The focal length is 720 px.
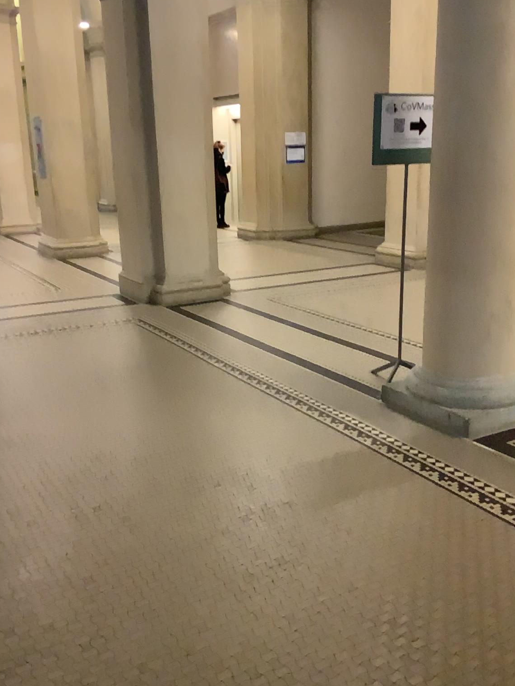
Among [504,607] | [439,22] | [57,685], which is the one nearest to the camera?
[57,685]

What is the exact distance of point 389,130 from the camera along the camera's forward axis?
14.1ft

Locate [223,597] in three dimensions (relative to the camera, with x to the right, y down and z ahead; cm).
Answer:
(-12, 90, 253)

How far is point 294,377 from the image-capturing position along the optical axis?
4731 mm

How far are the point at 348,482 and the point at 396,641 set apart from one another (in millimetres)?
1132

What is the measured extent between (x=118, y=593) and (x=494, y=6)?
3183 mm

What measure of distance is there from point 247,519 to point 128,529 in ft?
1.63

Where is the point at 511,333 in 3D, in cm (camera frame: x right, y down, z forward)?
(140, -5, 396)

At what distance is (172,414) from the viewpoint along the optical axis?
4193mm

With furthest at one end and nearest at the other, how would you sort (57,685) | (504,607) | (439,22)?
(439,22)
(504,607)
(57,685)

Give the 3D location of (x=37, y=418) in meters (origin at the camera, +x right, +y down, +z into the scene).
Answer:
(-1.28, 0.44, 4.21)

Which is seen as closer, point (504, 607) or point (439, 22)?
point (504, 607)

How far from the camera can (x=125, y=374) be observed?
191 inches

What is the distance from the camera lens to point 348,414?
415 centimetres

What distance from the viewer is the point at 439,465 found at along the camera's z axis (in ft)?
11.5

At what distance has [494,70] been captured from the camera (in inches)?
141

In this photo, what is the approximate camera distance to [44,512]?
3149 mm

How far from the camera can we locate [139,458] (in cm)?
366

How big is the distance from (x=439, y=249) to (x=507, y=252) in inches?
14.9

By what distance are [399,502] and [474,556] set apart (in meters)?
0.50

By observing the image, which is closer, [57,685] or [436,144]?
[57,685]

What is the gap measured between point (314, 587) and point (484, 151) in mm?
2359
